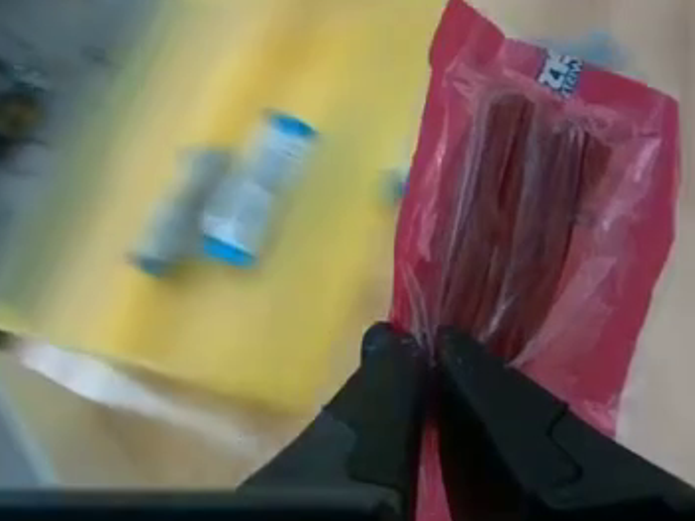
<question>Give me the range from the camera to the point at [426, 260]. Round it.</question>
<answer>About 0.12 metres.</answer>
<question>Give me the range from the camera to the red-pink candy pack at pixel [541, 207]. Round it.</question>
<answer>About 0.12 metres.</answer>
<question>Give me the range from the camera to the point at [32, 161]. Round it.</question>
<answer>About 2.65 metres.</answer>
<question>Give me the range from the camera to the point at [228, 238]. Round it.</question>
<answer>About 0.34 metres.</answer>
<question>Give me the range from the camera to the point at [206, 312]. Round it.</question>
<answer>About 0.34 metres.</answer>
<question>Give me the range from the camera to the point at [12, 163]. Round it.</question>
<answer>About 2.74 metres.</answer>
